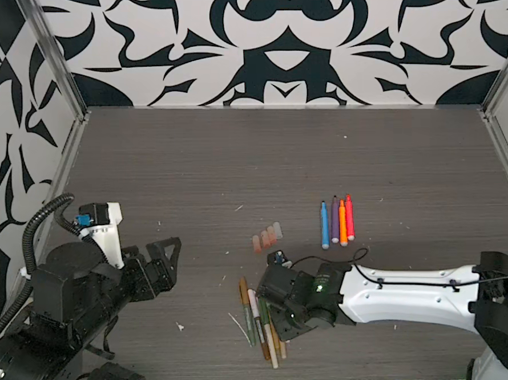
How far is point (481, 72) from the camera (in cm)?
118.2
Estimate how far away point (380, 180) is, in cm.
107.5
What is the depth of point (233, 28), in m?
1.081
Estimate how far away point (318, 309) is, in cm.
60.0
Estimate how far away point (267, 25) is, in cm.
107.8
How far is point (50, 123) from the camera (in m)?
1.101
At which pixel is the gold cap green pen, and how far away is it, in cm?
(252, 338), 83.2 cm
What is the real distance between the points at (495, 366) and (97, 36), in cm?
107.1
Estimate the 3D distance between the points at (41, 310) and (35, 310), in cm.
0.8
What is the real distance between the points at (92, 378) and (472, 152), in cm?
102.2
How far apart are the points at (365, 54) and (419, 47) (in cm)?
14.1
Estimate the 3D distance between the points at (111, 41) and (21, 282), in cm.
61.0
